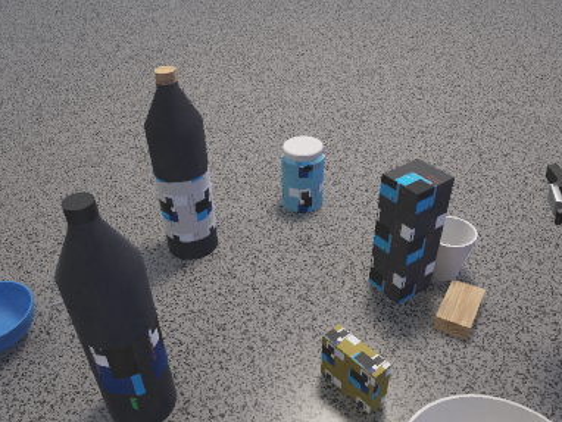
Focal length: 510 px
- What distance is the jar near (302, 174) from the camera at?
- Around 0.92 m.
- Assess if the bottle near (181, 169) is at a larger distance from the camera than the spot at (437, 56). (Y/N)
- N.
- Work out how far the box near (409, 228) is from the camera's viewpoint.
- Around 0.69 m.
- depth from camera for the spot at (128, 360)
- Around 0.53 m.
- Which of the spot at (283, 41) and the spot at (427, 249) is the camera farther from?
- The spot at (283, 41).
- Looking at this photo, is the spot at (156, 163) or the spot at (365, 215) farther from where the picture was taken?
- The spot at (365, 215).
